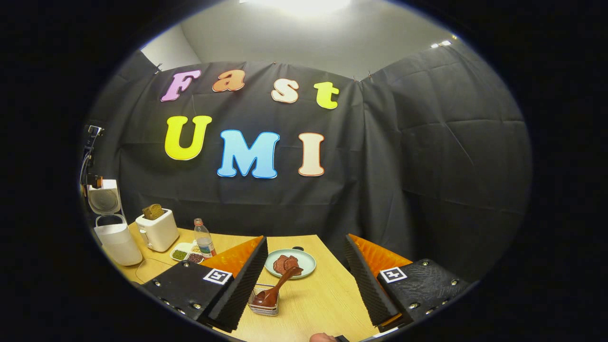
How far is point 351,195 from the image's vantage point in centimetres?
92.1

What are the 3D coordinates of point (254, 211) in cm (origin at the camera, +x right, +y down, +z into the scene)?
(-27.7, 24.1, 79.8)

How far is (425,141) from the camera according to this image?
1.968 ft

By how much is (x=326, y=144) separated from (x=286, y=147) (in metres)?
0.26

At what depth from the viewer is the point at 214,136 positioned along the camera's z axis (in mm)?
743

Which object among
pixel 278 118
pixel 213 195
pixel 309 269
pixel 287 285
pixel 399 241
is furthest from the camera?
pixel 278 118

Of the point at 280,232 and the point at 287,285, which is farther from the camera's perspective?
the point at 280,232

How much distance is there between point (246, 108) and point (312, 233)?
0.96 metres

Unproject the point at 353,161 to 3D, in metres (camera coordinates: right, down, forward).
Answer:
(0.322, -0.092, 0.975)

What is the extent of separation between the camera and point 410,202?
64.3 centimetres

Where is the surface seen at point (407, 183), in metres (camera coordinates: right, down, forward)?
(0.556, 0.059, 0.685)

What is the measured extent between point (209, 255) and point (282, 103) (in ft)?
3.29

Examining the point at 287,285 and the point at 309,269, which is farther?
the point at 309,269

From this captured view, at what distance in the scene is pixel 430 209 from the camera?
526mm

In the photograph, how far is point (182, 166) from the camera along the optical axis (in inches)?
26.51

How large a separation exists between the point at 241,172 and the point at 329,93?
2.991 feet

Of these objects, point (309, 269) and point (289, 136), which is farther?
point (289, 136)

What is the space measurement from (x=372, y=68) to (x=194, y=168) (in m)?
2.05

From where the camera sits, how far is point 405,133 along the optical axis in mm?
724

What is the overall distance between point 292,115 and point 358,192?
687 millimetres

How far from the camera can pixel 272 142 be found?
2.806 ft

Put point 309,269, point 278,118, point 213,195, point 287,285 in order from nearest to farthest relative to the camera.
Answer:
point 287,285 → point 309,269 → point 213,195 → point 278,118

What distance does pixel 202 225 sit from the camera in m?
0.40
